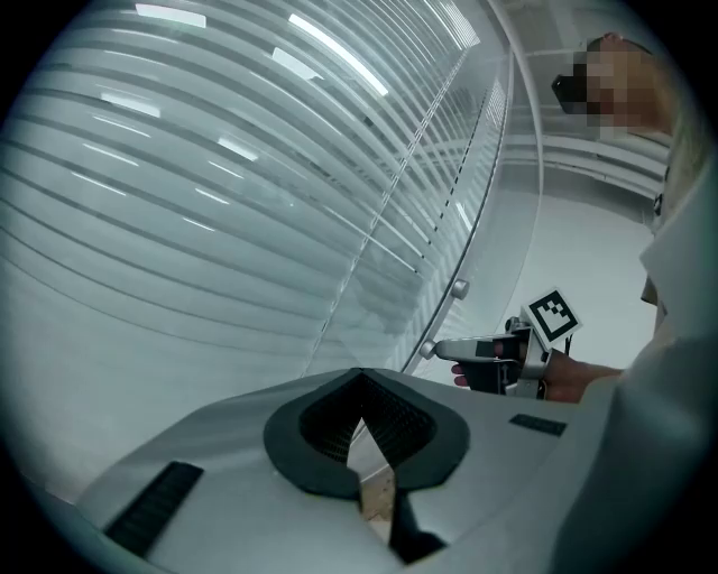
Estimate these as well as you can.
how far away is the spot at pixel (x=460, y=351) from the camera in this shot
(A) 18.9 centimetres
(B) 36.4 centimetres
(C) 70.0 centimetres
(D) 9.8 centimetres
A
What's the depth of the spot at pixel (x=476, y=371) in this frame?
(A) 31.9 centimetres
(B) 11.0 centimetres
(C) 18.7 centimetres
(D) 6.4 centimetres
C
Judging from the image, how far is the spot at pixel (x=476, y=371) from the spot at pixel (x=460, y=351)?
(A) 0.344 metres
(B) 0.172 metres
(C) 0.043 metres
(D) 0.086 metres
C
